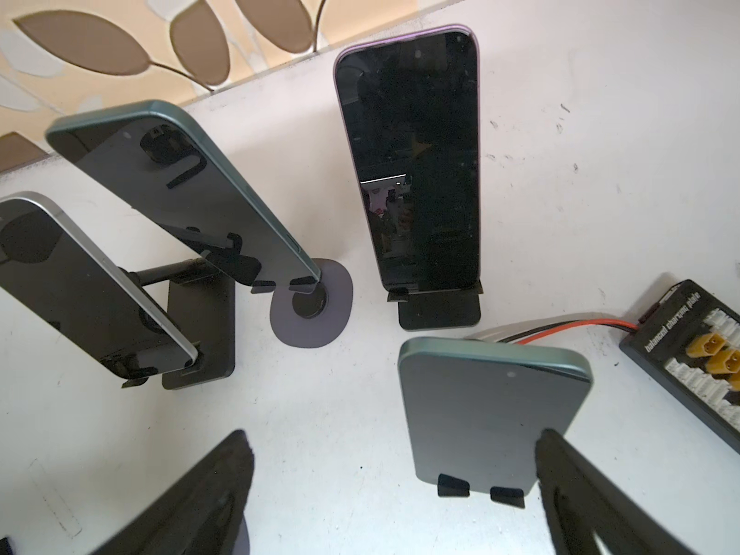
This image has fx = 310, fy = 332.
**So in this frame, is the gripper off to the left or the right of the grey-green phone at (140, 147)?**
Right.

**Which horizontal direction does the grey-green phone at (140, 147) take toward the purple phone at (405, 79) in this image, right or left?**
Right.

